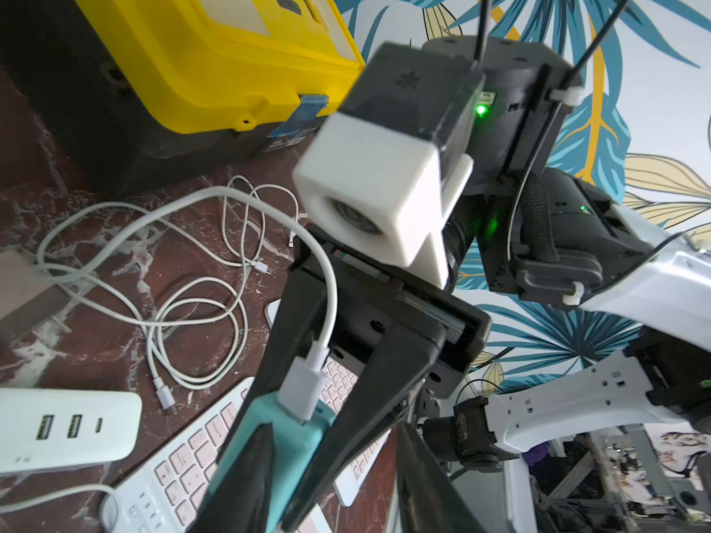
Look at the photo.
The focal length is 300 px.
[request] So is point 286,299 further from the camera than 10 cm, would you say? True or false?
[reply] true
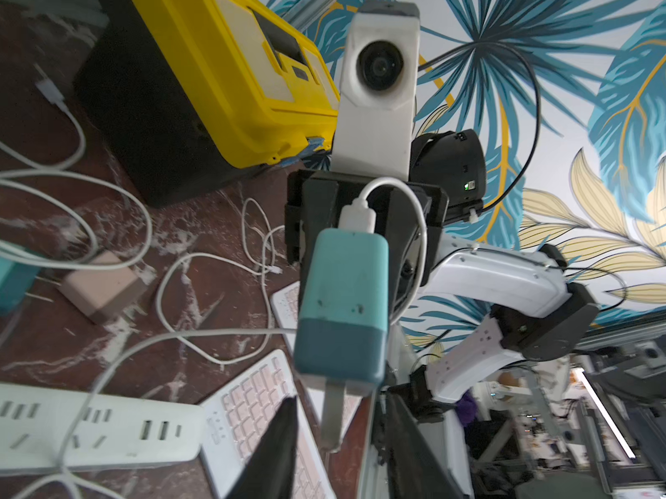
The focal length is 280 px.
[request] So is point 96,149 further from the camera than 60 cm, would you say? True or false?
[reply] false
